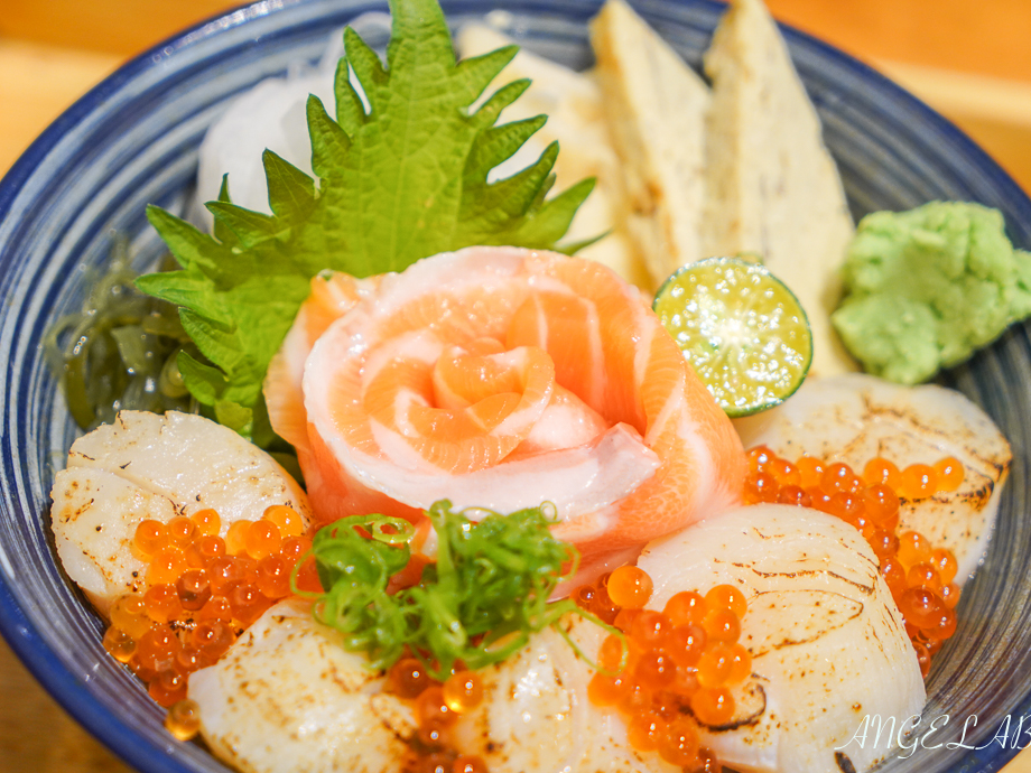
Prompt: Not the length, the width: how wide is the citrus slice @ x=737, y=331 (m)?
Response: Best guess: 0.029 m.

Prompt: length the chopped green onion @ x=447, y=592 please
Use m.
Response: About 0.043 m.

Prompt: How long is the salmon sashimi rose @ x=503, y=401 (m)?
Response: I'd guess 0.073 m.

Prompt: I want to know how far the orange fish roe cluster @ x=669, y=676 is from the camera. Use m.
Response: Around 0.153 m.

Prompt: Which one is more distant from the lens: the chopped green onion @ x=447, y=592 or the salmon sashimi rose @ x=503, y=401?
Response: The salmon sashimi rose, I'd say.

